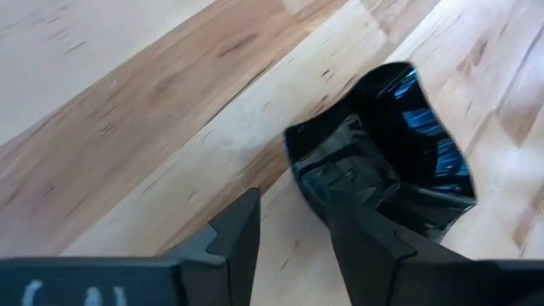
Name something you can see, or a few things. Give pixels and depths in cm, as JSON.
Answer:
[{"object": "glossy black squarish plate", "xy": [392, 153], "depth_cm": 13.8}]

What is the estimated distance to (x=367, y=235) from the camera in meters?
0.07

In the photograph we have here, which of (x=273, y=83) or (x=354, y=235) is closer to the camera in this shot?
(x=354, y=235)

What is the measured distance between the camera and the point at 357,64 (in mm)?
171

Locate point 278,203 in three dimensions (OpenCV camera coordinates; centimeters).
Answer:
(0.2, 2.4, 13.6)

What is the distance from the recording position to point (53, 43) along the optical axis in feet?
0.35

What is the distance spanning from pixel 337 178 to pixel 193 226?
7.0 centimetres

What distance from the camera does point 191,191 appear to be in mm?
120

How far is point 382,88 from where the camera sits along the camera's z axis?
0.438 feet

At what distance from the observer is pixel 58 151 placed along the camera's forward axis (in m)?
0.10

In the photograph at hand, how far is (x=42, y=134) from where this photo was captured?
102mm

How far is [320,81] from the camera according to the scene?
0.16 meters

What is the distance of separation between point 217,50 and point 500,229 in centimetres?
23.4

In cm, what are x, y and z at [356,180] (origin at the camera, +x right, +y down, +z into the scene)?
(4.0, 1.2, 13.4)

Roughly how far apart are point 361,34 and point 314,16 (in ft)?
0.12

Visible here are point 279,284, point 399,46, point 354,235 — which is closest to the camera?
point 354,235

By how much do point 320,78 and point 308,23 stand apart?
0.03 metres
